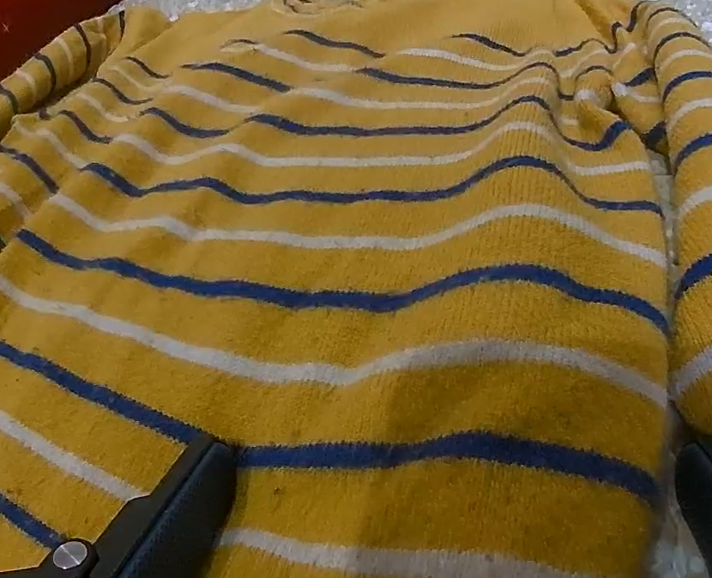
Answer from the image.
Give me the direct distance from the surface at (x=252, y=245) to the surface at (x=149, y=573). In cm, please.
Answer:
12.2 cm
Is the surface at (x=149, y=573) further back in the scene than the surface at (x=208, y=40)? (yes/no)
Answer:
no
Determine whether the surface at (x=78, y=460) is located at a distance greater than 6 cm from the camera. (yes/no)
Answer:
yes
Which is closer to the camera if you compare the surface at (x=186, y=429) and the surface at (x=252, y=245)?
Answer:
the surface at (x=186, y=429)
